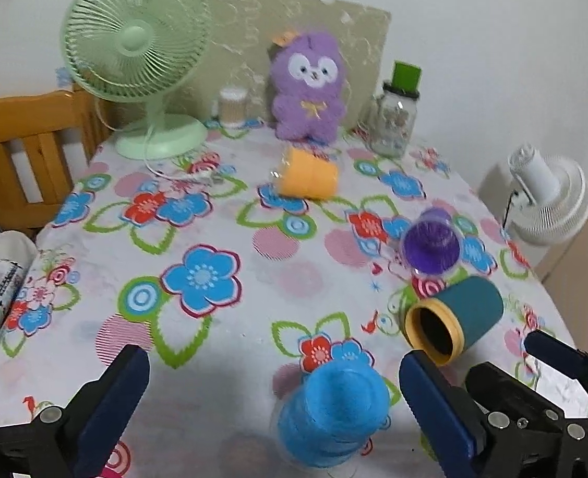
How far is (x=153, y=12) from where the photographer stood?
1.011ft

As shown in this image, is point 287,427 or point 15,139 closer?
point 287,427

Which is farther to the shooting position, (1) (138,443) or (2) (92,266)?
(2) (92,266)

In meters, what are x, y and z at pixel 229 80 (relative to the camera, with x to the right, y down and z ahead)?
(-0.124, -0.322, 0.583)

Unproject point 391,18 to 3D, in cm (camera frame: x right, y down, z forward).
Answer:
(20.9, -45.9, 53.1)

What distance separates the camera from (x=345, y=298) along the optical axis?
326 millimetres

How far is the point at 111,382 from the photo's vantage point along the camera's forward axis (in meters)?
0.078

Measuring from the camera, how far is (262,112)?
25.30 inches

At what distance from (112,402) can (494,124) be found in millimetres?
976

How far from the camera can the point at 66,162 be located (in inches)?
23.48

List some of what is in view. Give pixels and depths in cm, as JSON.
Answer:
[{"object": "purple plush toy", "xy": [310, 84], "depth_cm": 52.8}, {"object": "small container", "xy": [234, 106], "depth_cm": 57.7}, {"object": "green fan", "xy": [143, 55], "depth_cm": 33.9}, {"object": "green lid", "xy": [406, 77], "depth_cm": 49.8}, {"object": "blue cup", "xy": [334, 416], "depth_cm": 15.8}, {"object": "wooden chair", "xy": [7, 154], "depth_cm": 51.8}]

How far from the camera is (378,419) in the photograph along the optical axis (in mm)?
158

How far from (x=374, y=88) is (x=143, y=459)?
28.99 inches

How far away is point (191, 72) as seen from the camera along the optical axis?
1.345 ft

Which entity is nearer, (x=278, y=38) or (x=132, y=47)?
(x=132, y=47)

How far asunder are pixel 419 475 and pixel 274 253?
272 mm

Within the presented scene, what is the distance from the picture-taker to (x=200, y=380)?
0.238 metres

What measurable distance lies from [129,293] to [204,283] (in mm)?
79
